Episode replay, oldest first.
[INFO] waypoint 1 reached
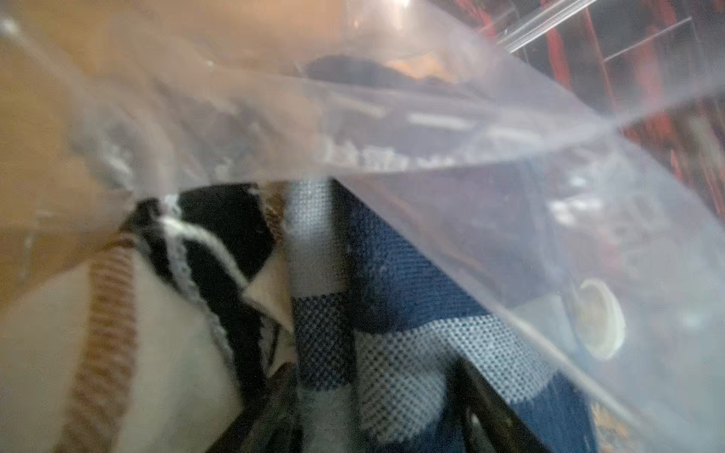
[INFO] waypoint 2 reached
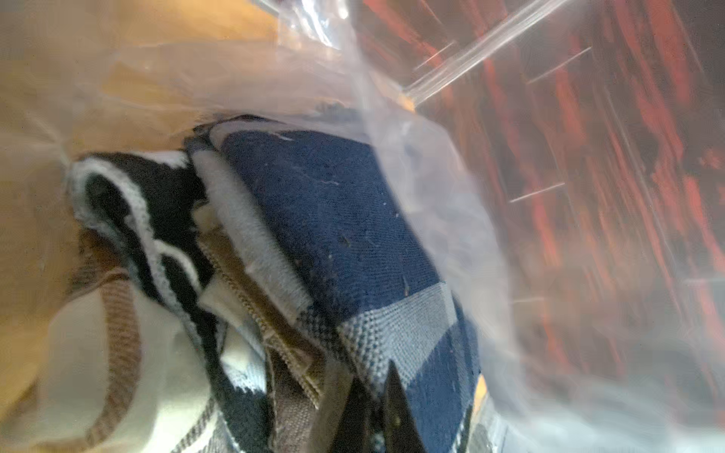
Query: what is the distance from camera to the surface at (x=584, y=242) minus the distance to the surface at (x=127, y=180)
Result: Relative to the camera, the surface at (x=584, y=242) is deeper than the surface at (x=127, y=180) by 17.2in.
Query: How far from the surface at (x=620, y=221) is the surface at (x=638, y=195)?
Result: The Euclidean distance from the surface at (x=638, y=195) to the surface at (x=620, y=221) measures 2.1in.
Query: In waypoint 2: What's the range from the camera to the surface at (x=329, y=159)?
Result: Measured from the camera, the surface at (x=329, y=159) is 5.8in away.
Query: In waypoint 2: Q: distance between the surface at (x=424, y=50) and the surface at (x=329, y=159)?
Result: The vector from the surface at (x=424, y=50) to the surface at (x=329, y=159) has a length of 23.1in.
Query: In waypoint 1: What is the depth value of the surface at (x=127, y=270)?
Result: The z-distance from the camera to the surface at (x=127, y=270) is 3.3in.
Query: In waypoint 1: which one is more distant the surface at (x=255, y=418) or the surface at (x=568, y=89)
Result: Comparing how far the surface at (x=255, y=418) and the surface at (x=568, y=89) are from the camera, the farther is the surface at (x=568, y=89).
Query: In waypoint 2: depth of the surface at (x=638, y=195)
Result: The surface at (x=638, y=195) lies at roughly 19.3in from the camera.
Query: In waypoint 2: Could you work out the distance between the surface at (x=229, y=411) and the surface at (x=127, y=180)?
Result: The surface at (x=229, y=411) and the surface at (x=127, y=180) sit about 4.3in from each other.
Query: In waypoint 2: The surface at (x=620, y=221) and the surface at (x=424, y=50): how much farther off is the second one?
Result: Measured from the camera, the surface at (x=424, y=50) sits behind the surface at (x=620, y=221) by 3.3in.
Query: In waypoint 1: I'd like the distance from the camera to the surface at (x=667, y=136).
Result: The z-distance from the camera to the surface at (x=667, y=136) is 17.7in.
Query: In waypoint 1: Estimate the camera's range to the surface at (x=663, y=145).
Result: The camera sees the surface at (x=663, y=145) at a depth of 17.8in.
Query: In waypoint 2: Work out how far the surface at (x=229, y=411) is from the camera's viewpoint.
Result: Seen from the camera, the surface at (x=229, y=411) lies at a depth of 4.7in.
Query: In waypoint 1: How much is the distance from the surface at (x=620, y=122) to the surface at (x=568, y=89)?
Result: A string stretched from the surface at (x=620, y=122) to the surface at (x=568, y=89) would measure 4.5in.
